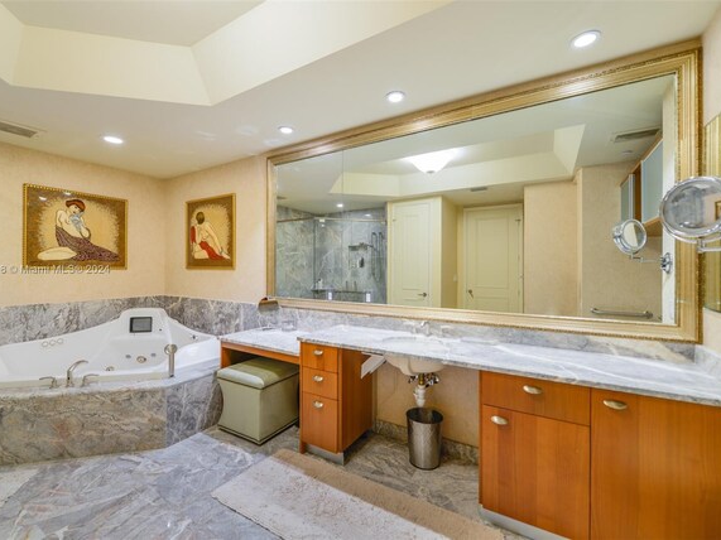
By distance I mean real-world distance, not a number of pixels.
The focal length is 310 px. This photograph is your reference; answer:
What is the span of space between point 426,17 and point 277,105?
120 cm

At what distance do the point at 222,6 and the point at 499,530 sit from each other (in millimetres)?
3255

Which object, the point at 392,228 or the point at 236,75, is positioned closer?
the point at 236,75

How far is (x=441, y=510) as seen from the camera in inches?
71.4

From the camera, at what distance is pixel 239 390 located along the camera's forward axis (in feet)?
8.31

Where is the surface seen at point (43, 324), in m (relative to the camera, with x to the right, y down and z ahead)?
(-3.18, 0.55, 3.06)

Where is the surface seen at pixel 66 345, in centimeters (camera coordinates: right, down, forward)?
(-292, 74, 304)

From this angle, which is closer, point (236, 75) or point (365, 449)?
point (236, 75)

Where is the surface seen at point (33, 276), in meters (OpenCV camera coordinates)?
(-3.25, 0.07, 3.03)

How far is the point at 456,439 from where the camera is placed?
91.4 inches

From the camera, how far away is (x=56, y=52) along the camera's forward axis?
1948 mm

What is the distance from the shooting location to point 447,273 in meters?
2.36

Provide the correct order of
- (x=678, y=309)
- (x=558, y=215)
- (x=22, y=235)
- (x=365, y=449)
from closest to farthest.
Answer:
(x=678, y=309)
(x=558, y=215)
(x=365, y=449)
(x=22, y=235)

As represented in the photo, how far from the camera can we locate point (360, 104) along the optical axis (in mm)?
2247

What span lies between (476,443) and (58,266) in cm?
427

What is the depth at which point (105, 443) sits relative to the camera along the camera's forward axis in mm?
2261

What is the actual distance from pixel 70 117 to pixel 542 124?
3.46 metres

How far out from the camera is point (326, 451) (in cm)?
226

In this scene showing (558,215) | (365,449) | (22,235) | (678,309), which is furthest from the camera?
(22,235)

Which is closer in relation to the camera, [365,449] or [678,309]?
[678,309]

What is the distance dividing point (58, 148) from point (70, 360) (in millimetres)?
2088

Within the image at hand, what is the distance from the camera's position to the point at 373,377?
2.64 metres

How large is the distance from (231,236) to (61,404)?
1.98 m
